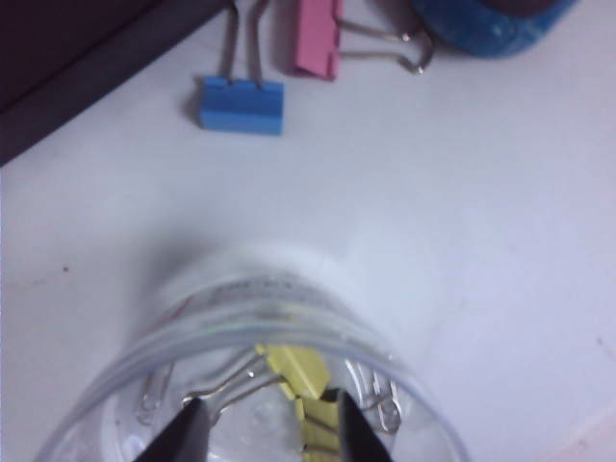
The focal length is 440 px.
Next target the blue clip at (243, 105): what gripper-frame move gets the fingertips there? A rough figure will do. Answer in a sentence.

The move is 1 cm to the left, 5 cm up and 7 cm forward.

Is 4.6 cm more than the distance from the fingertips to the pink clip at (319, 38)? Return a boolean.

false

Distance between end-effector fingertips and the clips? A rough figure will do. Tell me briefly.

Distance is 5 cm.

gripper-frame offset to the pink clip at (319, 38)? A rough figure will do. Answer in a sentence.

Shift 1 cm to the right, 7 cm up and 9 cm forward.

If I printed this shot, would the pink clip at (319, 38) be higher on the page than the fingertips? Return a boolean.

True.

